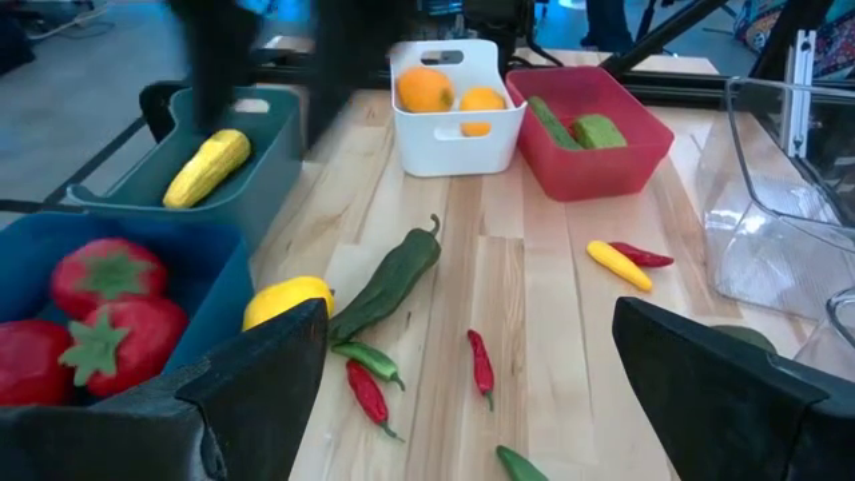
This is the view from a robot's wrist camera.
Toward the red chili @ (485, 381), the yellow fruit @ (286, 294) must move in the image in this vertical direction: down.
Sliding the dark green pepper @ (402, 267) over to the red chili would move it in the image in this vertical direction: down.
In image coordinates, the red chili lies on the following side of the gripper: right.
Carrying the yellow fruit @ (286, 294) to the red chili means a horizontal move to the right in the frame.
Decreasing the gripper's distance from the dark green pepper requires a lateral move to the left.
